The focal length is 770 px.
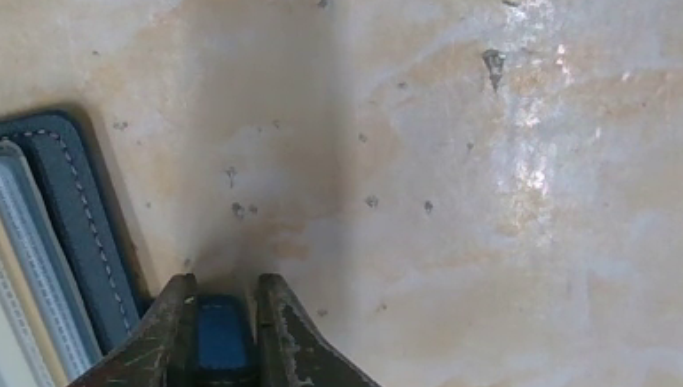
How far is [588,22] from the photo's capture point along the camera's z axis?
0.13 metres

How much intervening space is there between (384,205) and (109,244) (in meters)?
0.05

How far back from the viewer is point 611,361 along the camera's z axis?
0.16m

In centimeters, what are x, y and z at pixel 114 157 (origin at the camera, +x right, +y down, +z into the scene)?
(-4.2, -0.7, 13.9)

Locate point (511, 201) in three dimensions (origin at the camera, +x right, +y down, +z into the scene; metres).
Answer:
(0.030, 0.001, 0.144)

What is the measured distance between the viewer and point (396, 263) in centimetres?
14.9

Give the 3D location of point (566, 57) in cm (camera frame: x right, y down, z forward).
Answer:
(3.7, -2.3, 13.3)

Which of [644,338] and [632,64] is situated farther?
[644,338]

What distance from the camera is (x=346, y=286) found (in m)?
0.15

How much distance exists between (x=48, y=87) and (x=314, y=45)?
4.9 centimetres

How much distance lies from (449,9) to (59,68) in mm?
69

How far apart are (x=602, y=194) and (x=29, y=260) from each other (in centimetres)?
10.5

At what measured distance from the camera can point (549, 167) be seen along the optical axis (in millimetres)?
141

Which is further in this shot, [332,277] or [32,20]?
[332,277]

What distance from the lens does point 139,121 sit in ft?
0.45

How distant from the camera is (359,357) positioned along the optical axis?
0.16 meters

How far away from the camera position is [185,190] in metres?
0.14

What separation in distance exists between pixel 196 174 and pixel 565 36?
6.8 cm

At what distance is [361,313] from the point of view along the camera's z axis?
0.15 metres

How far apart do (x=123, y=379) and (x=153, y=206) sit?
0.06 metres
